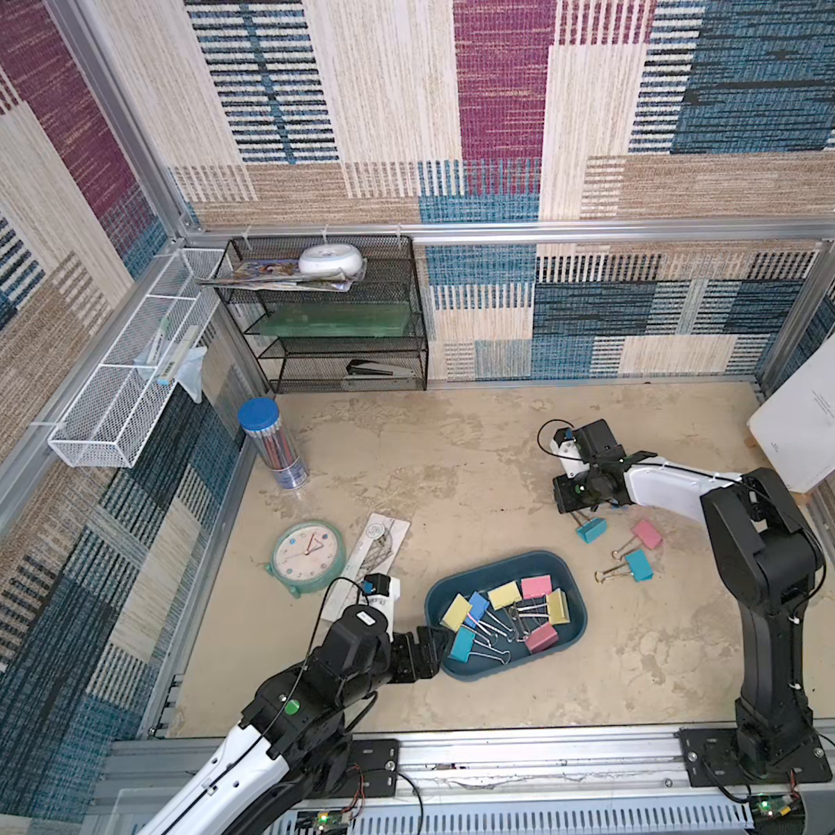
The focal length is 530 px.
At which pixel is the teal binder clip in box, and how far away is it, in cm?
(464, 638), 84.6 cm
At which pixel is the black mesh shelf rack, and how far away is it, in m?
(319, 312), 1.097 m
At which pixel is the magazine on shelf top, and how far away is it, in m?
(335, 271), 0.807 m
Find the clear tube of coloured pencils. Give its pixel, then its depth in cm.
(259, 416), 92.9 cm
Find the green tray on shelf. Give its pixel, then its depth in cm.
(351, 317), 98.7 cm
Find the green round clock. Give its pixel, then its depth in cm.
(309, 554), 93.6 cm
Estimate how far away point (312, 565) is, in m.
0.920
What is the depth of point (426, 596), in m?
0.849
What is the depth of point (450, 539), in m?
0.980
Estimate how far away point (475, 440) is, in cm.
113.0
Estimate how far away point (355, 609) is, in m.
0.646
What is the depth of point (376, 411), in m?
1.181
